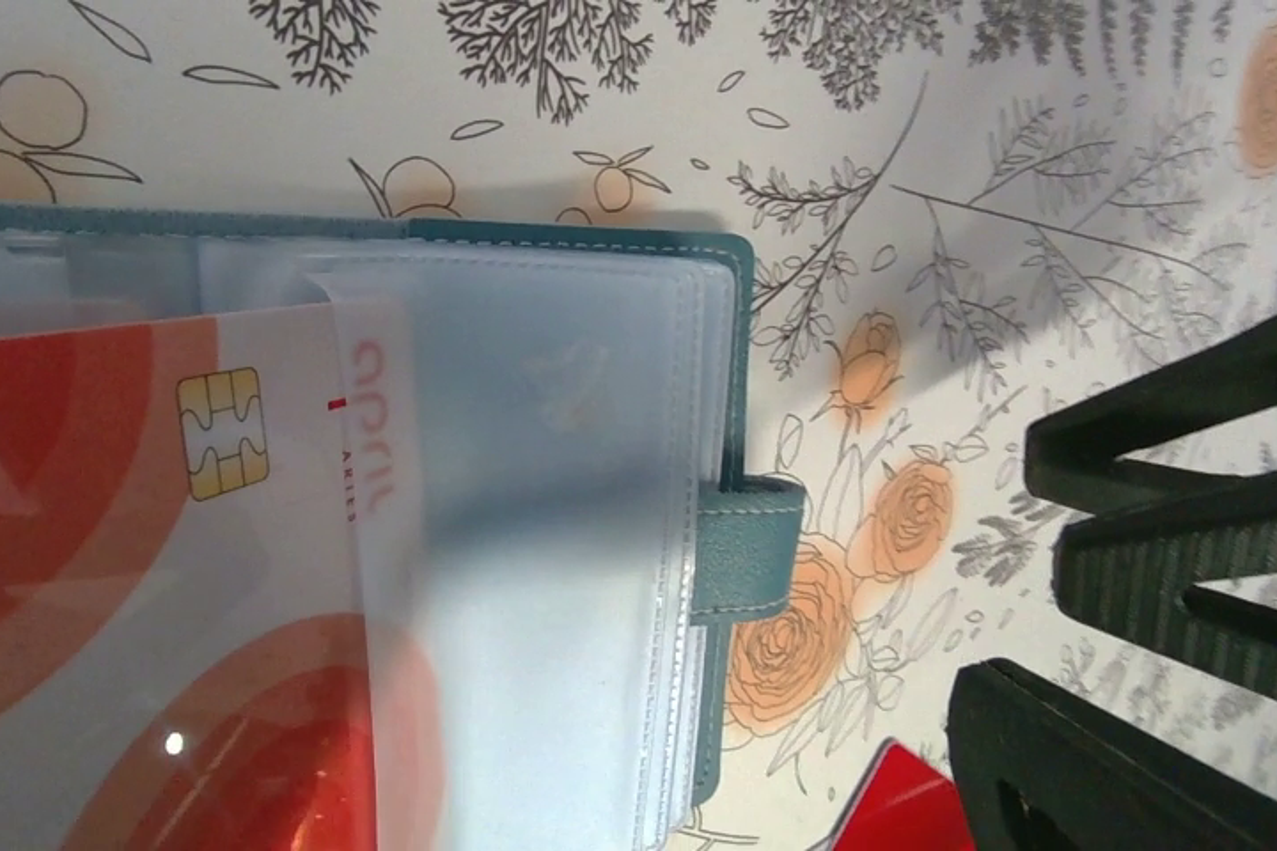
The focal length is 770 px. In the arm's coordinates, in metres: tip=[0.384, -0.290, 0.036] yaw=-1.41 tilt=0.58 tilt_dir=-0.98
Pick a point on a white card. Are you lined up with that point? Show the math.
White card: at (91, 532)
Spot straight below the gripper: (546, 656)
Gap right in the image: about -0.050 m
Gap up in the image: about 0.030 m
Image right, in the arm's axes = (cos(yaw), sin(yaw)) = (cos(-1.41), sin(-1.41)) = (0.160, -0.987)
Image up, in the arm's axes = (-sin(yaw), cos(yaw)) = (0.987, 0.160)
Move = gap right * image right + gap up * image up = -0.050 * (0.160, -0.987) + 0.030 * (0.987, 0.160) = (0.022, 0.054) m
Target = tip + move = (0.384, -0.290) + (0.022, 0.054) = (0.406, -0.236) m
Distance to move = sqrt(0.022^2 + 0.054^2) = 0.058 m
Lined up (within 0.02 m)? 0.058 >= 0.02, so no
